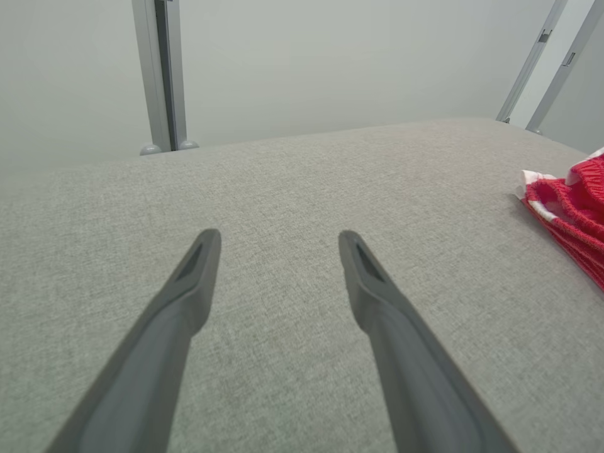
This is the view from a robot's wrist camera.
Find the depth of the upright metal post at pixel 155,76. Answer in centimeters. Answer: 48.9
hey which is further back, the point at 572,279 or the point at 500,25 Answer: point at 500,25
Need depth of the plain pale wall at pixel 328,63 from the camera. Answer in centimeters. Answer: 61.7
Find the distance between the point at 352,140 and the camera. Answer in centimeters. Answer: 36.9
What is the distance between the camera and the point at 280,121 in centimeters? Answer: 64.6
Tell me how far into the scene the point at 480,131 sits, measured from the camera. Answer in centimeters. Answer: 46.1
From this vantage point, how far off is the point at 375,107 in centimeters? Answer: 74.4
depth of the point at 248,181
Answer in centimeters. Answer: 25.2
